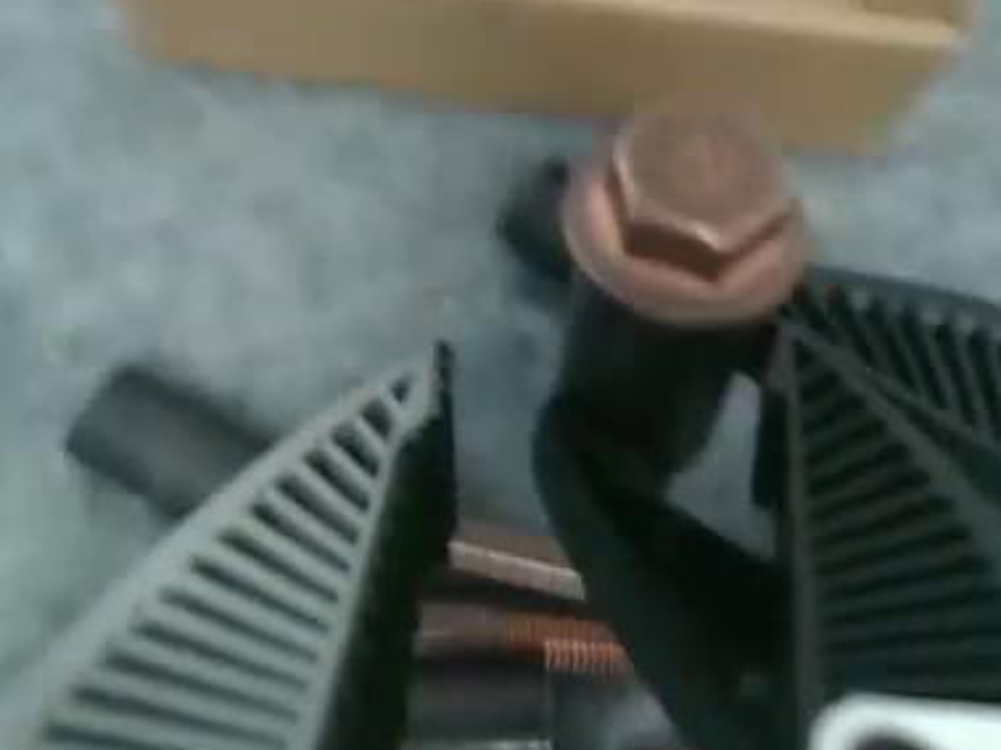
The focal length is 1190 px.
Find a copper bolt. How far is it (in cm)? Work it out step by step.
Pixel: (682, 225)
Edges: (566, 215), (798, 215)
Size in the image = 798 - 566 = 232 px
Physical size ≈ 2.2 cm
Distance from the camera = focal length · physical size / size in the image = 1190 · 2.2 / 232 = 11.3 cm
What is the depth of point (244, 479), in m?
0.11
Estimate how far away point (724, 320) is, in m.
0.11
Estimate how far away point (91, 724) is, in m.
0.08
